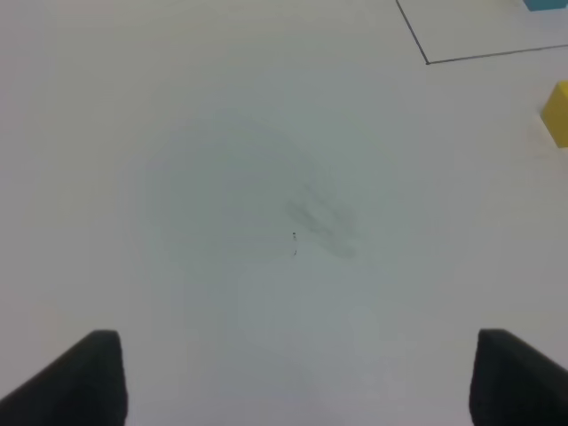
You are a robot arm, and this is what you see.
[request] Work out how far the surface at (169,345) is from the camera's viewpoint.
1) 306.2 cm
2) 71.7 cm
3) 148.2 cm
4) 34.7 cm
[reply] 4)
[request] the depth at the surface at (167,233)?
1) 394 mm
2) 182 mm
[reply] 1)
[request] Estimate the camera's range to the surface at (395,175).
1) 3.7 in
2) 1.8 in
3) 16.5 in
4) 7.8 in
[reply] 3)
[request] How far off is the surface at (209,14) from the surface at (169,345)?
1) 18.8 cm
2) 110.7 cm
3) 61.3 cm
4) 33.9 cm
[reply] 4)
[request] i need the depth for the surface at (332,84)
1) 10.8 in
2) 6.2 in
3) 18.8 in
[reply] 3)
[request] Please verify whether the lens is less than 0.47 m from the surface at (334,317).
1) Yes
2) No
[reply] 1)
